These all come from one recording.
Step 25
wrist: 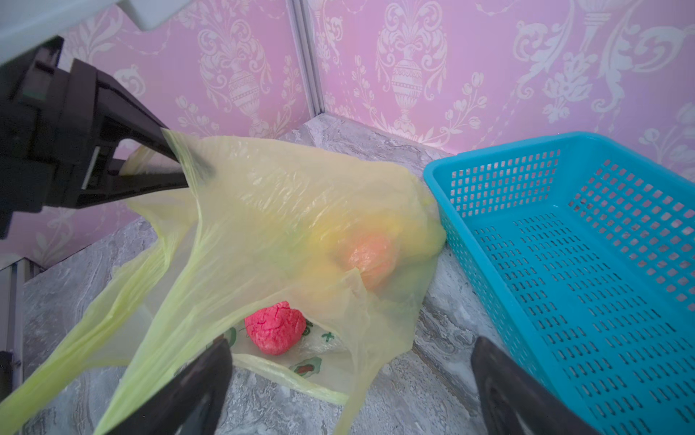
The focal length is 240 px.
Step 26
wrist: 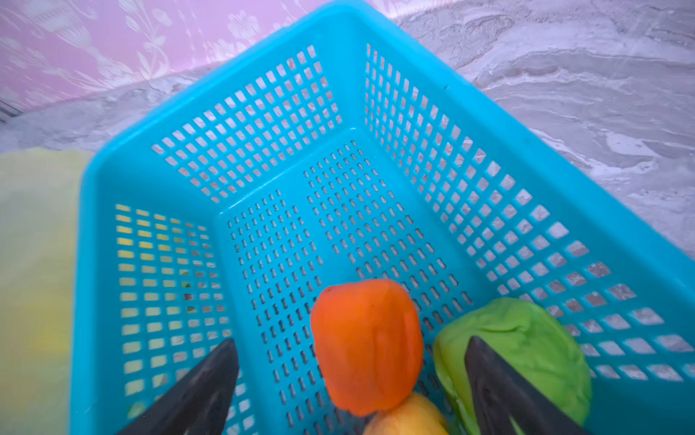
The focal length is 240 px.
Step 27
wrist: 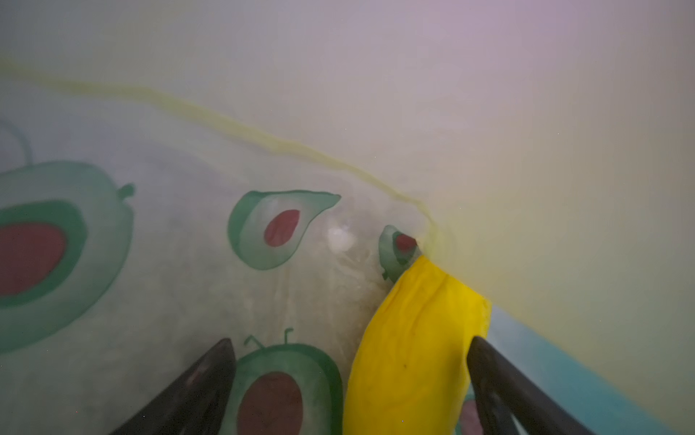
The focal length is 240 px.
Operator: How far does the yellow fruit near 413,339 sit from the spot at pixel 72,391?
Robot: Somewhere around 11.3 cm.
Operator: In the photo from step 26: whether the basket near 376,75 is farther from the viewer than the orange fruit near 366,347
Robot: Yep.
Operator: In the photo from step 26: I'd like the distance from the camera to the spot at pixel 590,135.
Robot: The spot at pixel 590,135 sits about 22.1 cm away.
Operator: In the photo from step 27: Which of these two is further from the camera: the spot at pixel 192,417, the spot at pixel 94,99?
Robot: The spot at pixel 94,99, I'd say.
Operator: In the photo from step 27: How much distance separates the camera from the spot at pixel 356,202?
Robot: Looks like 16.1 cm.
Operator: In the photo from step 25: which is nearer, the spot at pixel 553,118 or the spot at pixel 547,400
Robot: Pretty sure it's the spot at pixel 547,400.
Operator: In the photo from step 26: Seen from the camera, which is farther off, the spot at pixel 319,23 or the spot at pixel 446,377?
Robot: The spot at pixel 319,23 is the more distant one.
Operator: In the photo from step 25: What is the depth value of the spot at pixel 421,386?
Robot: Somewhere near 25.5 cm.
